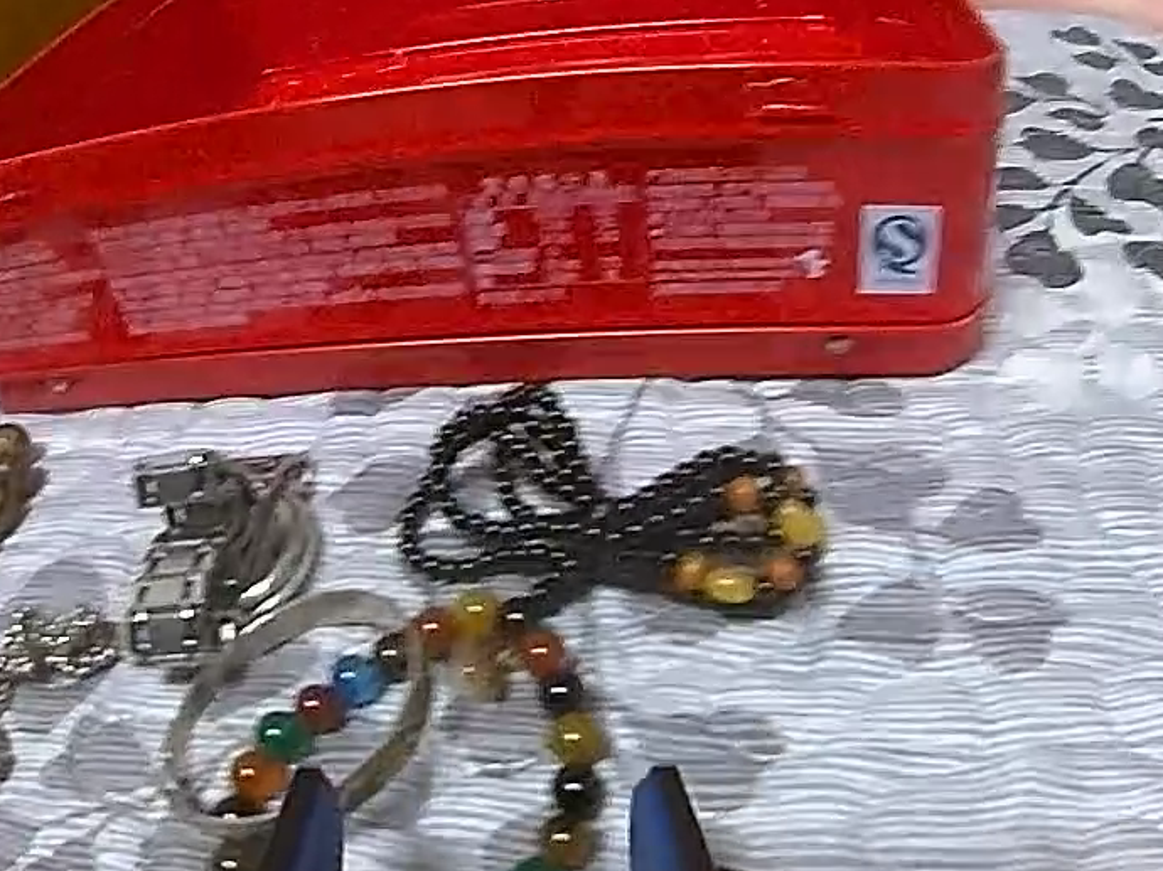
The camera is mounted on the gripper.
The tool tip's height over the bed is 16 millimetres.
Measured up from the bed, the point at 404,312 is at 19 millimetres.
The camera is 134 millimetres above the bed.
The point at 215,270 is 34 millimetres above the bed.
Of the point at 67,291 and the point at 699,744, the point at 699,744 is lower.
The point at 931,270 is 25 millimetres above the bed.
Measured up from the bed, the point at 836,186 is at 43 millimetres.
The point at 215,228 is 44 millimetres above the bed.
